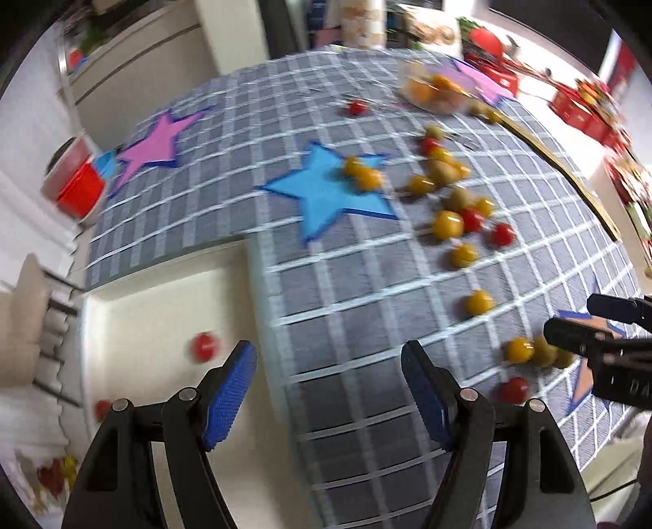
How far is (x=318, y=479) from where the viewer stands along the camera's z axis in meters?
0.135

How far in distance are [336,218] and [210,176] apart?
0.516 feet

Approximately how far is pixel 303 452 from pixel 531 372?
19.2 cm

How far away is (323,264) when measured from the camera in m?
0.196

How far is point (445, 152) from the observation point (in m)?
0.210

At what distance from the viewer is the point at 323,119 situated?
26.8 centimetres

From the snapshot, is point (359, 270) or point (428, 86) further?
point (428, 86)

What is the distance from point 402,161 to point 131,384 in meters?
0.344

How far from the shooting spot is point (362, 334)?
17.4 centimetres

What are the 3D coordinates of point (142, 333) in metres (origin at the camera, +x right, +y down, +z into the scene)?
(-0.171, 0.052, 0.181)

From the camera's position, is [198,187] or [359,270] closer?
[359,270]

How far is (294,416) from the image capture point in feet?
0.508

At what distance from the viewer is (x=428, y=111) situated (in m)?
0.264

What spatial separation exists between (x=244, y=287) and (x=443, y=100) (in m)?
0.312

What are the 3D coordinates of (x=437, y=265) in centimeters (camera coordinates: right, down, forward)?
(8.7, -1.0, 18.9)

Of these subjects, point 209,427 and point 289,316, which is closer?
point 209,427

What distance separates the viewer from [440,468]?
131mm

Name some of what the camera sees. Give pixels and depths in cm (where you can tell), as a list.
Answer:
- red fruit [203,346]: 15.9 cm
- grey checked tablecloth [346,285]: 18.8 cm
- white tray [163,309]: 18.9 cm
- red container [75,182]
